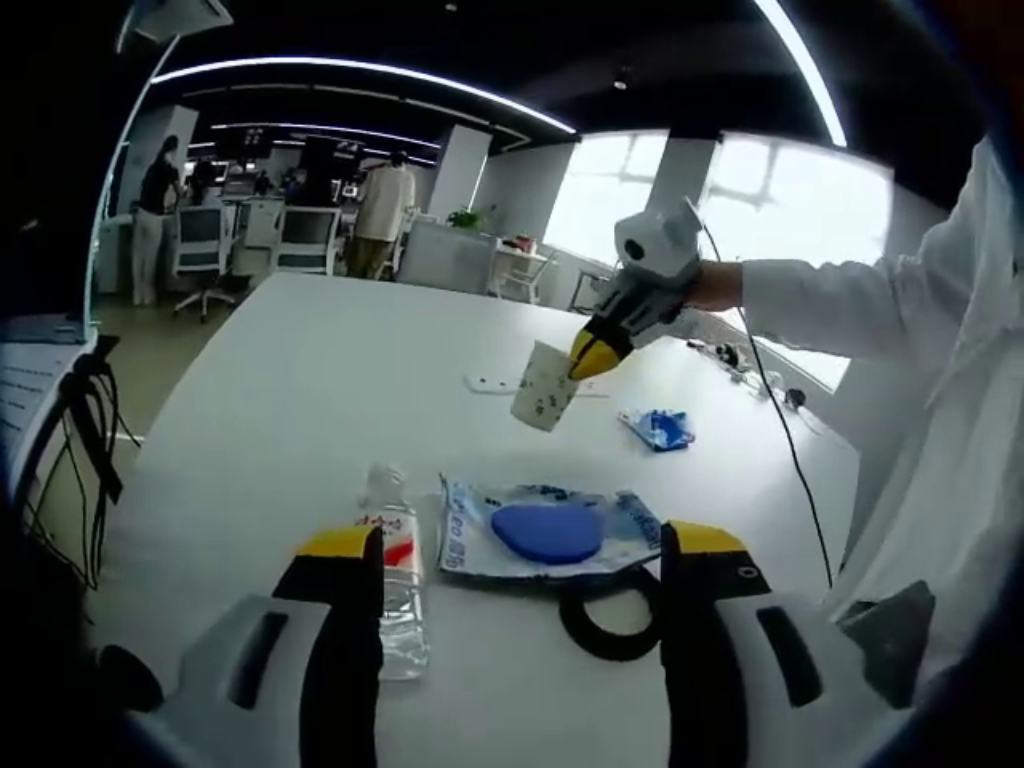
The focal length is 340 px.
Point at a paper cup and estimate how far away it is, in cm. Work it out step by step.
Location: (546, 392)
Edge pixels: (532, 426), (561, 352)
Apparent size = sqrt((561 - 532)**2 + (426 - 352)**2) = 79 px
True size ~ 8.1 cm
Depth = focal length * true size / apparent size = 340 * 8.1 / 79 = 34.9 cm
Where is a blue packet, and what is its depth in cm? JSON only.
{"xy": [663, 431], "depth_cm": 55.9}
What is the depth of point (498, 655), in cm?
17.9
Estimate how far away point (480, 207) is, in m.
6.20
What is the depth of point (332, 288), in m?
0.75
